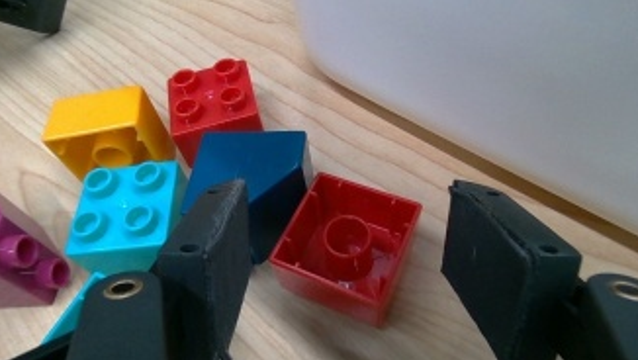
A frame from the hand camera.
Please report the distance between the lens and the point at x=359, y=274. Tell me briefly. Roughly 118 mm.
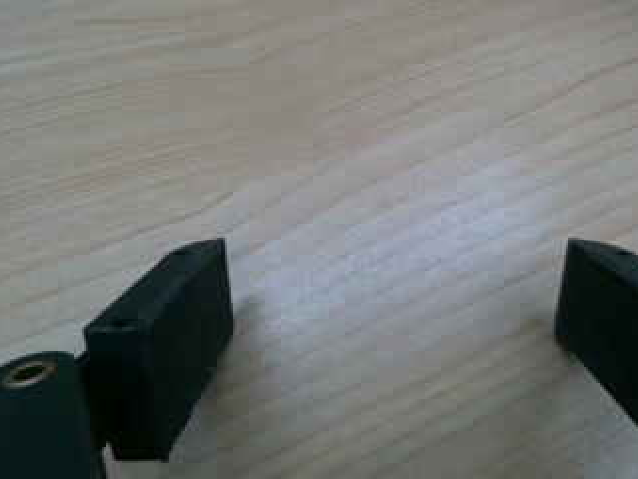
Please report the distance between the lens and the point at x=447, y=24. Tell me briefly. Roughly 154 mm.
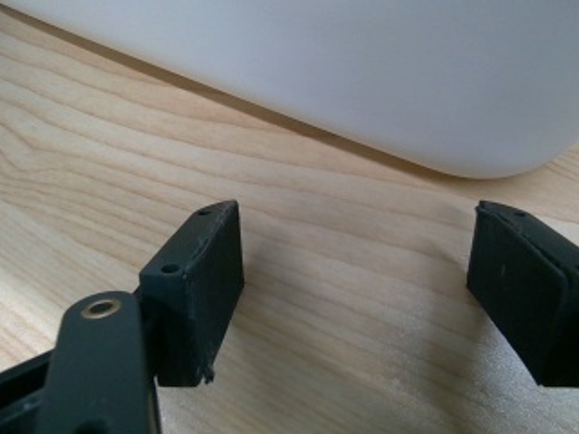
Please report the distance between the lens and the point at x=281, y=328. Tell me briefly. Roughly 100 mm.
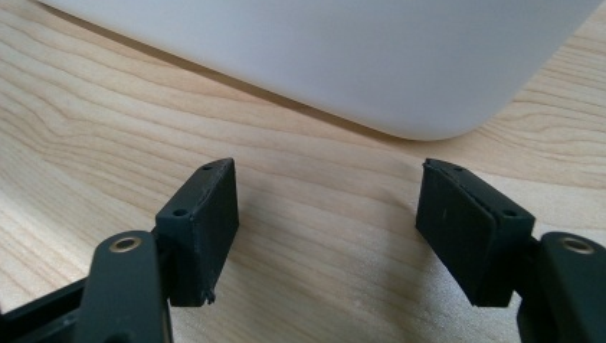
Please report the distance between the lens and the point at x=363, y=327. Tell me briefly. Roughly 90 mm.
